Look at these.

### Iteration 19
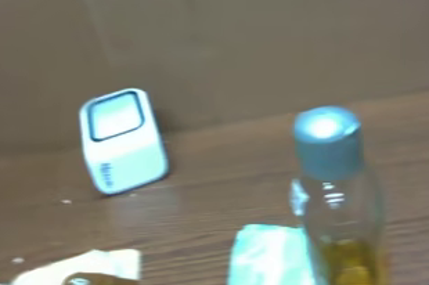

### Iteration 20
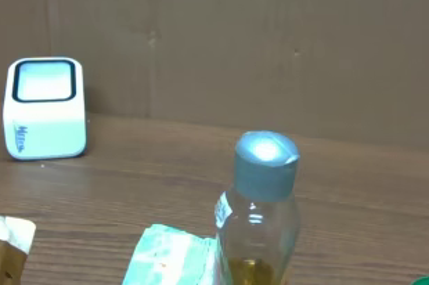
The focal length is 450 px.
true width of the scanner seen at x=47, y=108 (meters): 0.090
